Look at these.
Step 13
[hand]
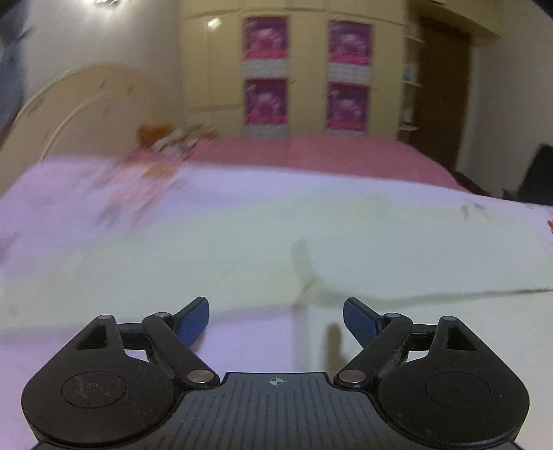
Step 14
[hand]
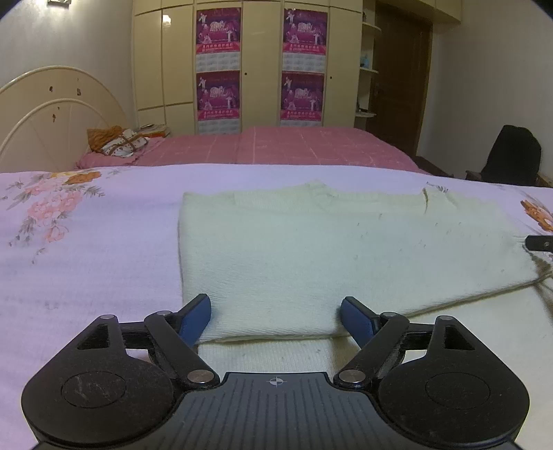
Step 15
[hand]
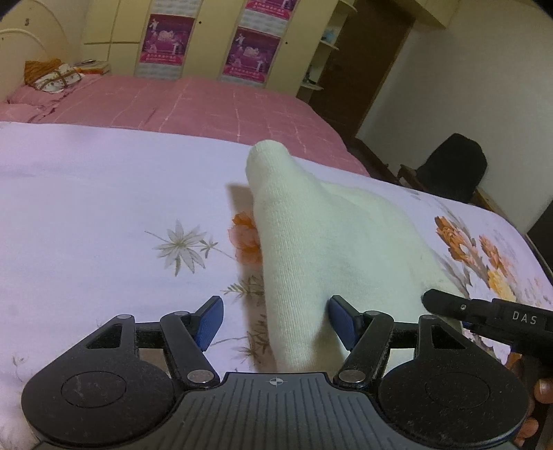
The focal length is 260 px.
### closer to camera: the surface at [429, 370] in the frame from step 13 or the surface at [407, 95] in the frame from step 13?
the surface at [429, 370] in the frame from step 13

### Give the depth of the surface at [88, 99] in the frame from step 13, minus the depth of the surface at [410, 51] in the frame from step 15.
-1.47 meters

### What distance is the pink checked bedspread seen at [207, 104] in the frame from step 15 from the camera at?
1.17 meters

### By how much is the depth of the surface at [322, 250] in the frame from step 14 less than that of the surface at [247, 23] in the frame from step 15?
1.45 meters

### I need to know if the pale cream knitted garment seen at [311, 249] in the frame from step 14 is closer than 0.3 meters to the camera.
yes

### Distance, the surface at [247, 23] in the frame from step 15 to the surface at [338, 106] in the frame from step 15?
1.70 meters

